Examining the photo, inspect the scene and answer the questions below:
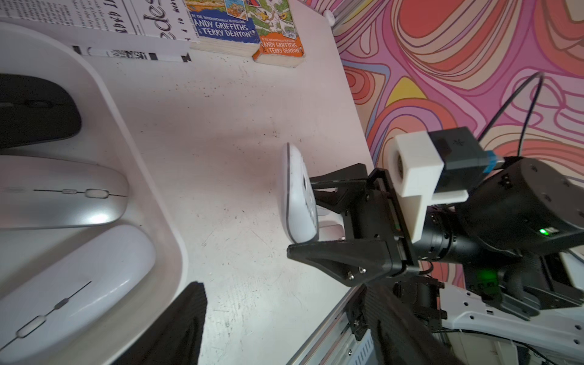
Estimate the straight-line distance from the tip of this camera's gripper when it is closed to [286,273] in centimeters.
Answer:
26.7

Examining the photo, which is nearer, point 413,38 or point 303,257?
point 303,257

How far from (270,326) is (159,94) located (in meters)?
0.343

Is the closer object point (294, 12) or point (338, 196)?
point (338, 196)

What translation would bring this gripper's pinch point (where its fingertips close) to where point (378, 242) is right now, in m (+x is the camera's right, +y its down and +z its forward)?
(0.072, 0.000, 0.078)

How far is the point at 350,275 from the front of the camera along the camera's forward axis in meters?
0.192

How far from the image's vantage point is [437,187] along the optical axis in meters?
0.139

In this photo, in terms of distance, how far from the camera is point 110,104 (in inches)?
7.30

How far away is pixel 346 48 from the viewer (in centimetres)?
73.6

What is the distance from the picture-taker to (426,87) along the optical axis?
593 millimetres

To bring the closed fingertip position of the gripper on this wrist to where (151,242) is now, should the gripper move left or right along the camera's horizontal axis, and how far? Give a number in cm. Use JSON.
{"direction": "left", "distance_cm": 15.5}

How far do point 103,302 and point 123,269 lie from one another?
2.6 cm

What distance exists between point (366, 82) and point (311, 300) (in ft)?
2.161

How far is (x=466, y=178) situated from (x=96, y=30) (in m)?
0.351

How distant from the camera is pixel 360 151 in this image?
62.4 cm

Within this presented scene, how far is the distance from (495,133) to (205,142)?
670 millimetres

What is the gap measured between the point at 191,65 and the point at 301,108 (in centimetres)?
24.0

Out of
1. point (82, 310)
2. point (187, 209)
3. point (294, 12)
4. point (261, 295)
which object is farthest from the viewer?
point (294, 12)

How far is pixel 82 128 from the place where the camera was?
0.209 meters

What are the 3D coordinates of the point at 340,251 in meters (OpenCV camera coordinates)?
(0.039, 0.056, 0.170)

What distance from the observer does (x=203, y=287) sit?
0.304 ft

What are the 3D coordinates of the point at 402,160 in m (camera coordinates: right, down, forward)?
(0.073, -0.012, 0.137)

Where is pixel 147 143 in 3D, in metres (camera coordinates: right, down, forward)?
(-0.178, -0.041, 0.249)

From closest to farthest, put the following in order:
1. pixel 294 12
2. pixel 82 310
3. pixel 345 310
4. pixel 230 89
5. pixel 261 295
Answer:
pixel 82 310
pixel 261 295
pixel 230 89
pixel 345 310
pixel 294 12

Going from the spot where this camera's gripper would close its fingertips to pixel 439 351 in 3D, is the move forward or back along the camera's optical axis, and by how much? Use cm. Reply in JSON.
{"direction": "back", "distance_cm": 3.4}

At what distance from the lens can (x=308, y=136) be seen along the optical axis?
0.467 metres

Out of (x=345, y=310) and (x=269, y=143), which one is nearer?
(x=269, y=143)
